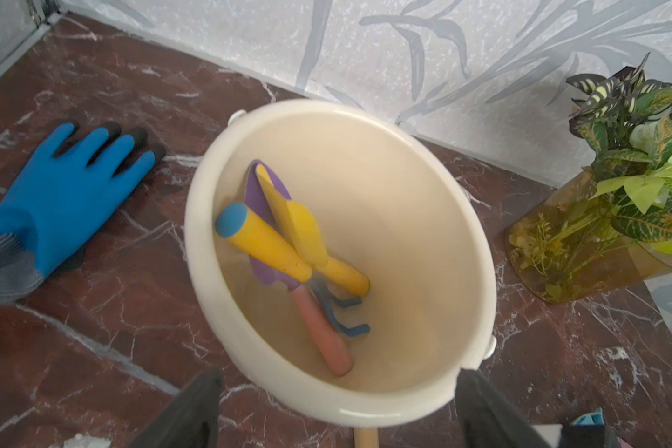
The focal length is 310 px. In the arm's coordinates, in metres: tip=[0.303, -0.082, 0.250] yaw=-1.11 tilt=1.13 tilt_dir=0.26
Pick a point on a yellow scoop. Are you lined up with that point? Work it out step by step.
Yellow scoop: pixel (296, 221)
Going straight down, the gripper lands at: (284, 407)
Gap right in the picture ≈ 0.003 m
Gap up in the picture ≈ 0.106 m
Picture right, in the arm's axes = (cos(yaw), sin(yaw)) = (cos(-1.11), sin(-1.11)) = (0.445, -0.896)
Picture up, in the arm's axes = (-sin(yaw), cos(yaw)) = (0.896, 0.445)
Move = gap right * picture right + gap up * picture up = 0.003 * (0.445, -0.896) + 0.106 * (0.896, 0.445) = (0.096, 0.044) m
New position = tip + move = (0.303, -0.082) + (0.096, 0.044) = (0.399, -0.038) m
Length of the move = sqrt(0.096^2 + 0.044^2) = 0.106 m
Lined up (within 0.02 m)? 0.106 >= 0.02, so no
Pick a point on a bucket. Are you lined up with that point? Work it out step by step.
Bucket: pixel (395, 215)
Going straight down, the gripper lands at: (284, 407)
Gap right in the picture ≈ 0.115 m
Gap up in the picture ≈ 0.164 m
Picture right, in the arm's axes = (cos(yaw), sin(yaw)) = (cos(-1.11), sin(-1.11)) = (0.445, -0.896)
Picture up, in the arm's axes = (-sin(yaw), cos(yaw)) = (0.896, 0.445)
Move = gap right * picture right + gap up * picture up = 0.115 * (0.445, -0.896) + 0.164 * (0.896, 0.445) = (0.198, -0.030) m
New position = tip + move = (0.303, -0.082) + (0.198, -0.030) = (0.501, -0.112) m
Length of the move = sqrt(0.198^2 + (-0.030)^2) = 0.200 m
Lined up (within 0.02 m)? 0.200 >= 0.02, so no
